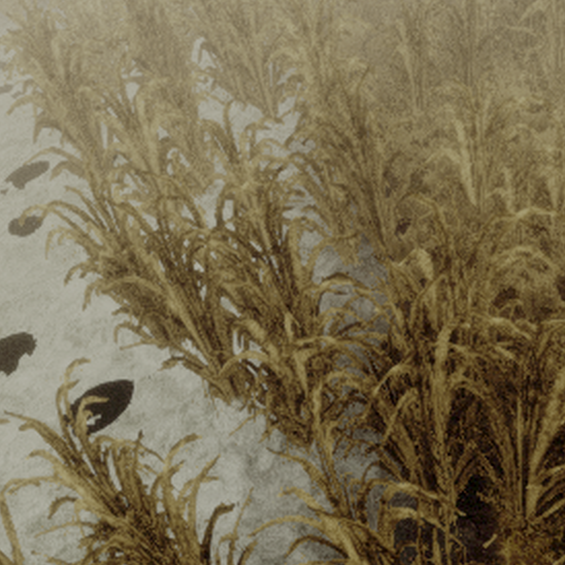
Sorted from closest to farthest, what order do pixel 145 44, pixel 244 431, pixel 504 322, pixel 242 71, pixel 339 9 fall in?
pixel 504 322
pixel 244 431
pixel 145 44
pixel 242 71
pixel 339 9

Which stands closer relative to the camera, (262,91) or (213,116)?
(262,91)

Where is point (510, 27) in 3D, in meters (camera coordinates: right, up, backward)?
(2.52, 2.82, -6.88)

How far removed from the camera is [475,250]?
3.50m

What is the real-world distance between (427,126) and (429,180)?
0.80m

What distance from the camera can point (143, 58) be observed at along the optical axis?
7.62m

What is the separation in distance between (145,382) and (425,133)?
143 inches

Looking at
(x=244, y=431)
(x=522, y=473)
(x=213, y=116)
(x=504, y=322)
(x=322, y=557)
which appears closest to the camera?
(x=504, y=322)

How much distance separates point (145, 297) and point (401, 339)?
2268mm

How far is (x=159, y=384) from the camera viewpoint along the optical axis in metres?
5.55

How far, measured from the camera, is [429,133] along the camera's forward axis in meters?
6.64

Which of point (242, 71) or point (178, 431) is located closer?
point (178, 431)

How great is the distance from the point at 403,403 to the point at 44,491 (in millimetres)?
3041

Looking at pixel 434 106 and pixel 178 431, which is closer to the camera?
pixel 178 431

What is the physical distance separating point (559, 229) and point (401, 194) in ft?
4.85

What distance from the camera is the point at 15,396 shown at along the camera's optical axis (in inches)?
231

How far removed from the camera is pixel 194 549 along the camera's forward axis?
135 inches

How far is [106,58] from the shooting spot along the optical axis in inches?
351

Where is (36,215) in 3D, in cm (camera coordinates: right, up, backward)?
(-284, 82, -769)

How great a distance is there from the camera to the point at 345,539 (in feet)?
9.96

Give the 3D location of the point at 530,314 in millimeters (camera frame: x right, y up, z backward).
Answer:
(1892, -211, -5024)

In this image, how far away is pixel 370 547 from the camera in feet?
11.1

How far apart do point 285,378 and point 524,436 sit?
1402mm
